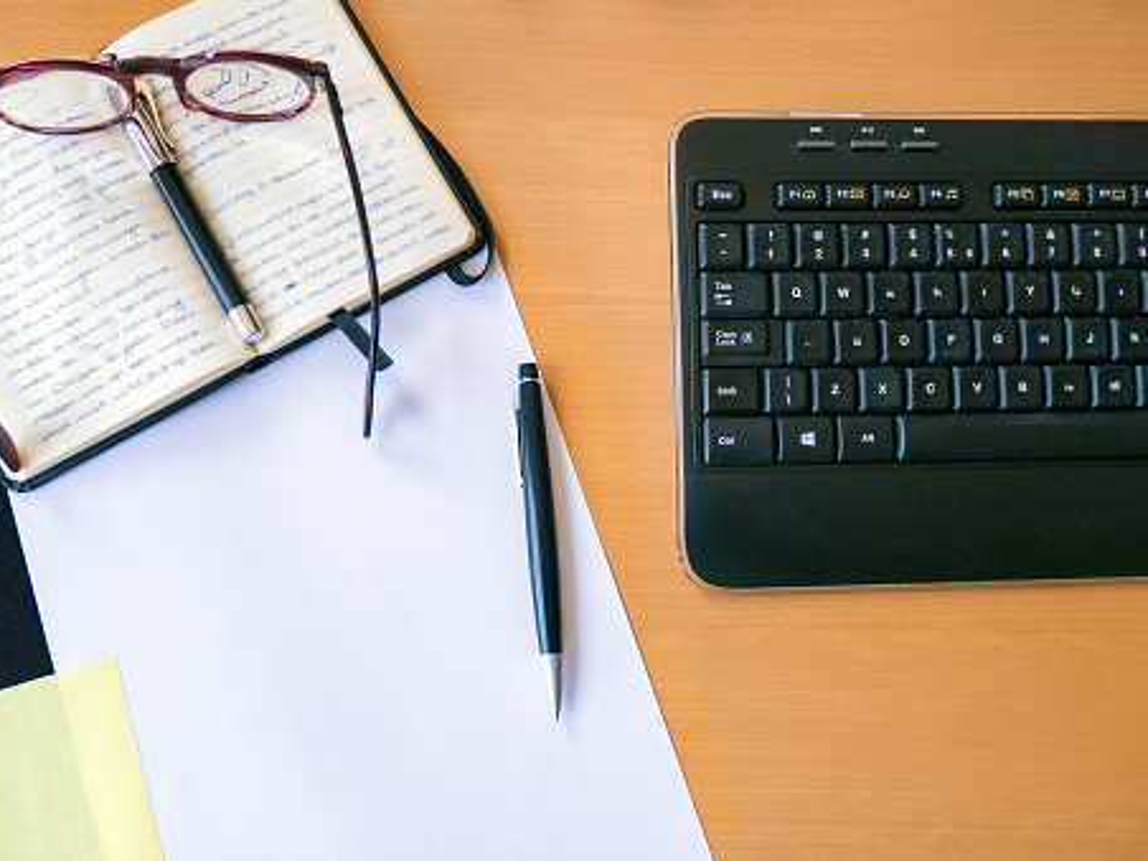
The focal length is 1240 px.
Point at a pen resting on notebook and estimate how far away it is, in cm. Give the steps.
Location: (189, 214)
Edge pixels: (135, 82), (252, 341)
Apparent size = √((252 − 135)² + (341 − 82)²) = 284 px
Physical size ≈ 10.3 cm
Distance = focal length × physical size / apparent size = 1240 × 10.3 / 284 = 45.0 cm
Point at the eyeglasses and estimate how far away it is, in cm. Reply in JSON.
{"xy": [110, 107], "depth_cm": 45.7}
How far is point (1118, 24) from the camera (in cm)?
48.4
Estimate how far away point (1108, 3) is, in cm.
48.5
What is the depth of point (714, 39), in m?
0.479
